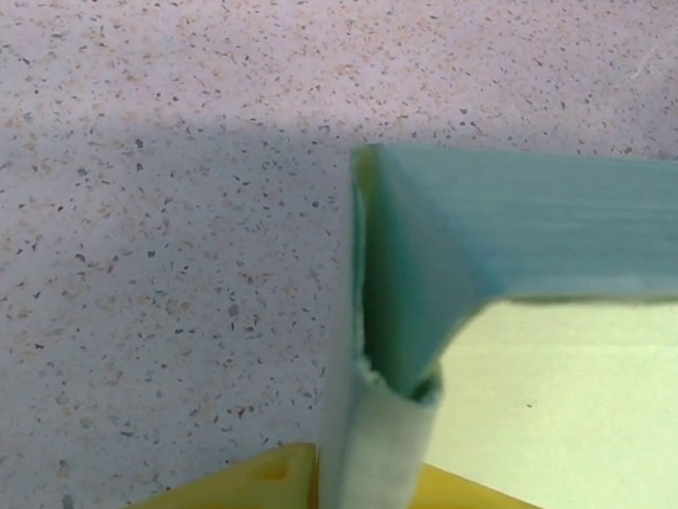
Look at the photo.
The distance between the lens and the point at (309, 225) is 24 cm.
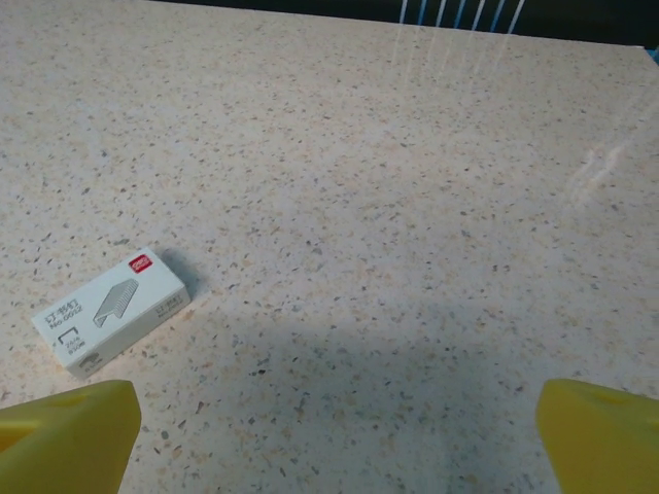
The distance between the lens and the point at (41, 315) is 16 cm.
